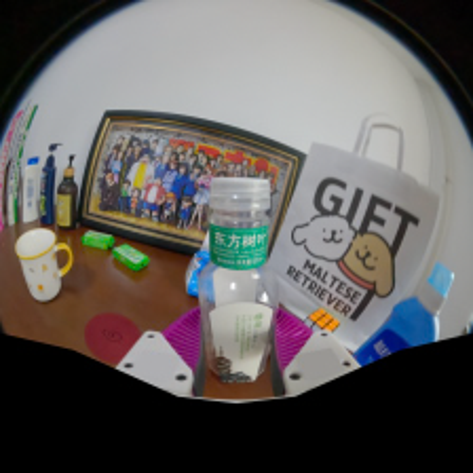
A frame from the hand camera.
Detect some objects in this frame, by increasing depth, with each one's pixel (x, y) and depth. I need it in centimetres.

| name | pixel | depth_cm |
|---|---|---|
| red round coaster | [108, 336] | 17.1 |
| white gift bag | [355, 233] | 27.2 |
| blue plastic packet | [199, 260] | 31.0 |
| green small packet | [129, 256] | 33.1 |
| green small packet | [96, 239] | 33.4 |
| framed group photo | [148, 176] | 40.8 |

